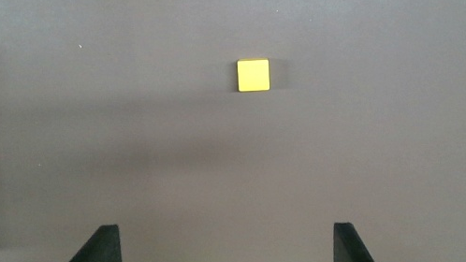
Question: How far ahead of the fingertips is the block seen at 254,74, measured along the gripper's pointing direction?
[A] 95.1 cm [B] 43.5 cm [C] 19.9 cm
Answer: B

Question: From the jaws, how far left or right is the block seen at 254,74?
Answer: Right by 2.0 cm

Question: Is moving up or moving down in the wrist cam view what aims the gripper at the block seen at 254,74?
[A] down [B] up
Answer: B

